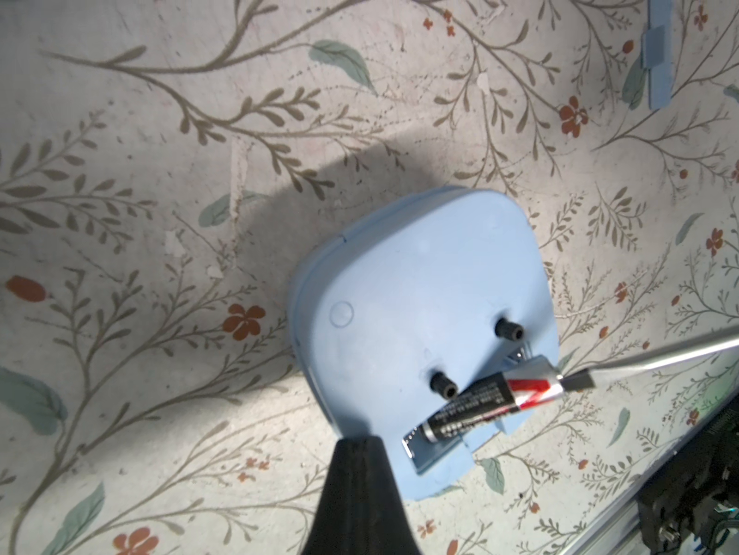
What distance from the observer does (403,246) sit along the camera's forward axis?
0.294ft

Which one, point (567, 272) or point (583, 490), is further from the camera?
point (583, 490)

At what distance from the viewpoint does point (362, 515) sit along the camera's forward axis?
0.216 feet

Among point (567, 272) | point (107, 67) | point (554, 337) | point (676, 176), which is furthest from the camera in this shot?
point (676, 176)

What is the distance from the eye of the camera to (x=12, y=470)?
0.09 m

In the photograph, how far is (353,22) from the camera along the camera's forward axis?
0.11m

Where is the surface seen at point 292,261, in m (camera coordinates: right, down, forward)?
(-0.029, -0.006, 0.115)

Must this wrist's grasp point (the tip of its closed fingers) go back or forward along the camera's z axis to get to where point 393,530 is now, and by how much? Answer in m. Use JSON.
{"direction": "back", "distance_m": 0.033}

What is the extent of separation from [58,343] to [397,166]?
12.8cm

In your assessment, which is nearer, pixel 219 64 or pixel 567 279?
pixel 219 64

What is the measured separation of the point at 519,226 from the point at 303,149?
3.08 inches

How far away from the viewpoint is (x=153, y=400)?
0.337ft

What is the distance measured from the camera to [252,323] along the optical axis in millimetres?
112

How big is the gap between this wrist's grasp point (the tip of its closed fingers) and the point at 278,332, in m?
0.05

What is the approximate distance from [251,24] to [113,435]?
13.5 cm

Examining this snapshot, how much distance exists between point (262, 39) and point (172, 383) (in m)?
0.11

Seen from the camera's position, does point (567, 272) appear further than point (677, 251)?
No

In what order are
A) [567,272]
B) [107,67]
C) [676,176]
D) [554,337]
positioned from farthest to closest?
1. [676,176]
2. [567,272]
3. [554,337]
4. [107,67]

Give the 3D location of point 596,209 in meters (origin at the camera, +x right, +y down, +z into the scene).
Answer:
(0.122, -0.034, 0.175)

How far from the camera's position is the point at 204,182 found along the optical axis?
0.10 metres

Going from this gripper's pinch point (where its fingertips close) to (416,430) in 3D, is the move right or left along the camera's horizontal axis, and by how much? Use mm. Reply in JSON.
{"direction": "right", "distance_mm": 20}

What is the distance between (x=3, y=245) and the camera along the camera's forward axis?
81 millimetres

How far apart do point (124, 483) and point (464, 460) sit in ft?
0.39

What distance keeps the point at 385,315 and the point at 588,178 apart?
0.15 m

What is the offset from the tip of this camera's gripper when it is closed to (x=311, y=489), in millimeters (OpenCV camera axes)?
(-20, 35, 38)

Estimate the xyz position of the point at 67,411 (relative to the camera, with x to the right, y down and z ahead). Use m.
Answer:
(-0.096, 0.040, 0.093)

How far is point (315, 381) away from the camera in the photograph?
0.277ft
